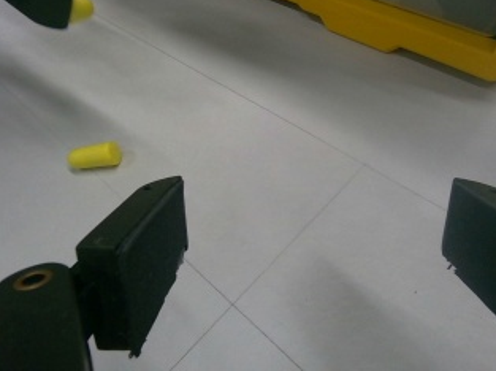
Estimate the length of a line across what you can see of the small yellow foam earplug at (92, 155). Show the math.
Actual span ≈ 2.5 cm
Endpoints: (68, 158), (120, 152)
Apparent span = √((120 - 68)² + (158 - 152)²) = 52 px
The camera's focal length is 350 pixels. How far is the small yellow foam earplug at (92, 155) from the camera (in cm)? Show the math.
Depth = focal length × actual span / apparent span = 350 × 2.5 / 52 = 16.8 cm
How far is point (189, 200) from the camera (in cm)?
16.5
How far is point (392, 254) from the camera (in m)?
0.144
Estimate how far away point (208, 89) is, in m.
0.216
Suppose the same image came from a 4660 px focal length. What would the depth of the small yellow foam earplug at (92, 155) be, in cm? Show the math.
Depth = focal length × actual span / apparent span = 4660 × 2.5 / 52 = 224.0 cm
